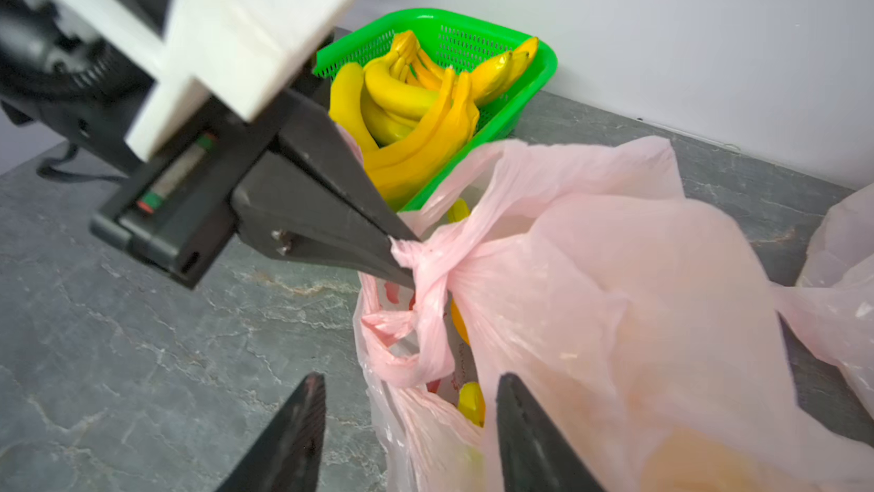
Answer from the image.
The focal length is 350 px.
**Question:** gripper pushed 60 centimeters where it points... still short of the banana at <347, 85>? True or false?
**Answer:** false

**Question:** quick check: the banana at <347, 85> left or right of the tool tip
**Answer:** left

